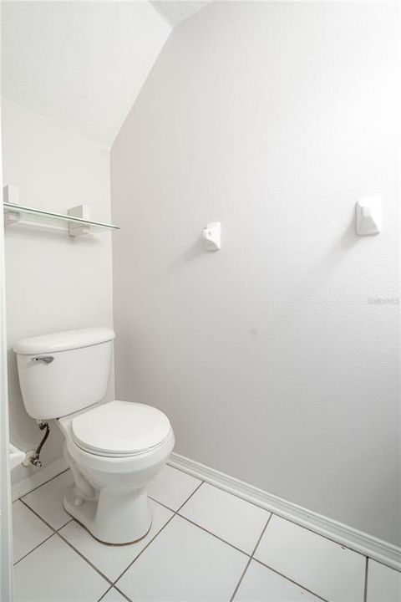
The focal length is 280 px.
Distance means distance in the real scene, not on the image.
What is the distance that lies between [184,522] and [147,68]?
79.9 inches

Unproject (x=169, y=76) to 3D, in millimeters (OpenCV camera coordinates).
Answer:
(-146, -1045, 1285)

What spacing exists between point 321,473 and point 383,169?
1092 mm

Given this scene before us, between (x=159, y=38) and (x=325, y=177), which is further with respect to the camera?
(x=159, y=38)

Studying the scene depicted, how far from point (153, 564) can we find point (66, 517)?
421mm

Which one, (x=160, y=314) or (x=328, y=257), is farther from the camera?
(x=160, y=314)

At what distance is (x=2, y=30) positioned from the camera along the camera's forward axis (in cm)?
101

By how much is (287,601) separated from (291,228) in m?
1.20

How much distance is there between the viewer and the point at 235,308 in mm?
1188

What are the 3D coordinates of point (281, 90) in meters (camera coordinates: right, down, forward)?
(0.30, -0.78, 1.03)

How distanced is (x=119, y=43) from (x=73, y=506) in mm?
1984

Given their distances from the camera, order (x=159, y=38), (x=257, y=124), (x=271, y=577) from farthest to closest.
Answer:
1. (x=159, y=38)
2. (x=257, y=124)
3. (x=271, y=577)

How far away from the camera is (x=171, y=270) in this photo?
4.45ft

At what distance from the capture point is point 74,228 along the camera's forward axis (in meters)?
1.34

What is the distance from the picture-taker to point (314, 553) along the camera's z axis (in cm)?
98

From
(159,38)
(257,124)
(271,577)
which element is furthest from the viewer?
(159,38)

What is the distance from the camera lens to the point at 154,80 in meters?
1.33

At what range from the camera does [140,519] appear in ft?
3.41

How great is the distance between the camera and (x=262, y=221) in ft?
3.60

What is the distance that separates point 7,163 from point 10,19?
19.0 inches

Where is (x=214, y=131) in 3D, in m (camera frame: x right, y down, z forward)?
(0.06, -0.72, 1.18)

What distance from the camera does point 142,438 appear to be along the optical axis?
97cm

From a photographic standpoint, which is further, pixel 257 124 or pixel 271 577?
pixel 257 124
